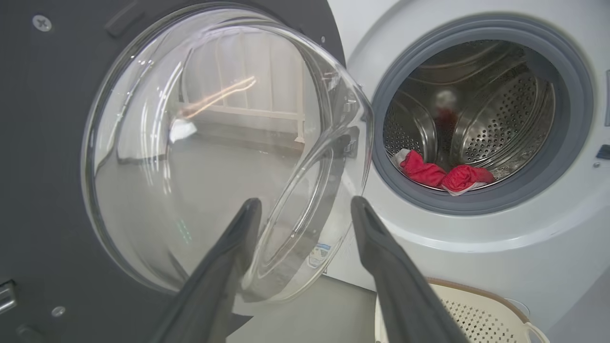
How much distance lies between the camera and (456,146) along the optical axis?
26.37 inches

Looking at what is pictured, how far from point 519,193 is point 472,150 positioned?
0.307 m

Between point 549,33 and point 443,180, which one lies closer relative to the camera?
point 549,33

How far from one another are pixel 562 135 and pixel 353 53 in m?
0.349

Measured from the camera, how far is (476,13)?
312 millimetres

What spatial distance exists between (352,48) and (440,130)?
1.440 ft

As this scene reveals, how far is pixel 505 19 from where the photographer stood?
0.303 metres

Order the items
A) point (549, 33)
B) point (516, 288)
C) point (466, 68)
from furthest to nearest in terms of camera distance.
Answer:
1. point (466, 68)
2. point (516, 288)
3. point (549, 33)

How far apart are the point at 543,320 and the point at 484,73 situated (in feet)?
1.872

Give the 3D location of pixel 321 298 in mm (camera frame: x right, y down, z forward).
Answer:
(41, 342, 596)

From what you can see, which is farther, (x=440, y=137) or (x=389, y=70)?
(x=440, y=137)

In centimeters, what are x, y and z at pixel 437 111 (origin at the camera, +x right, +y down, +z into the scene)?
(37.6, -15.8, 65.4)

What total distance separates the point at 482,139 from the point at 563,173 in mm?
311

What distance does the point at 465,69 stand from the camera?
1.909 feet

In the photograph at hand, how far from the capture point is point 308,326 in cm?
53.5

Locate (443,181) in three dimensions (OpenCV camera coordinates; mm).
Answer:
(297, 31, 493)

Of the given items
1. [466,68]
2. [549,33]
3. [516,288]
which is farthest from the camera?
[466,68]

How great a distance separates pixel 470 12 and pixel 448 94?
349mm

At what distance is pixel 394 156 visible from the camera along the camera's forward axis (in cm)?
52.9

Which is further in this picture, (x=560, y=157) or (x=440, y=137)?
(x=440, y=137)

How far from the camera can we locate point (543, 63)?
0.325 meters

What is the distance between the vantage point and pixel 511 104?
57.4cm

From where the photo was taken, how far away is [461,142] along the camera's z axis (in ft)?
2.166
